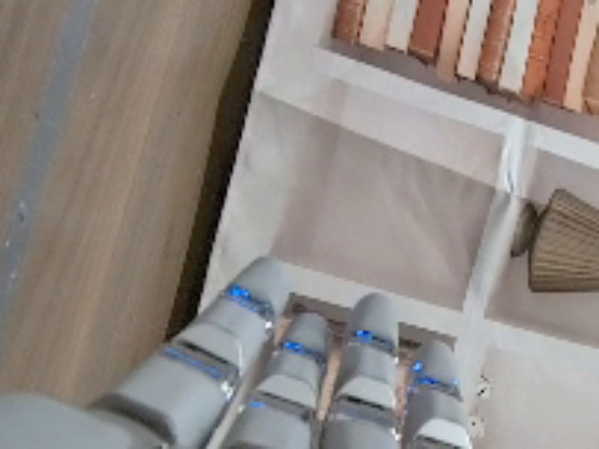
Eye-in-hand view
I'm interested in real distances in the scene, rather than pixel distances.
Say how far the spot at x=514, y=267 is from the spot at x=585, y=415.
4.8 in
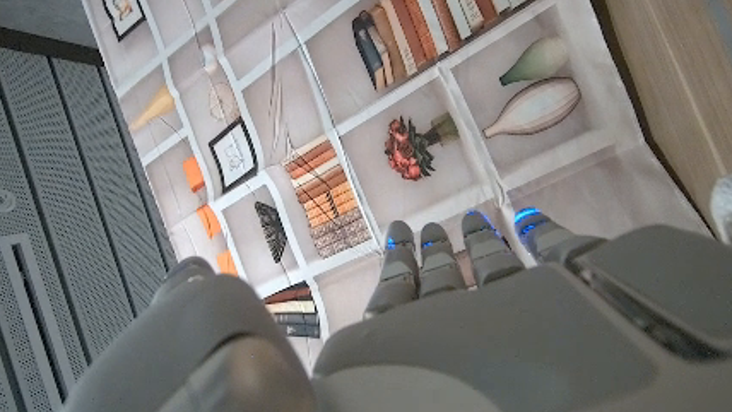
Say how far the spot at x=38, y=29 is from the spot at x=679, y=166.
75.5 in
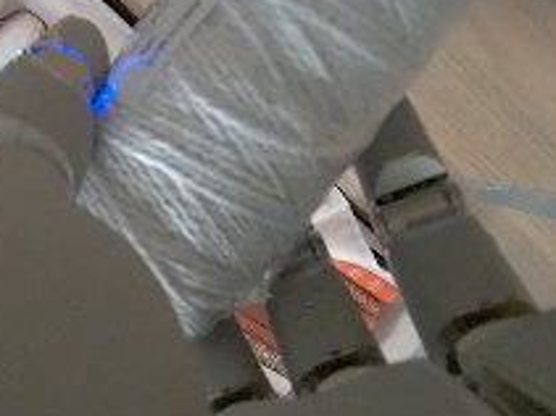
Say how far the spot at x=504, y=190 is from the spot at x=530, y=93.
3.5 in
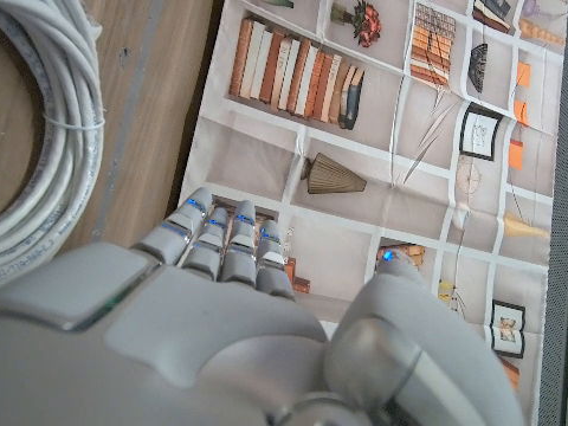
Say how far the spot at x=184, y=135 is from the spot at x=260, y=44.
8.4 in
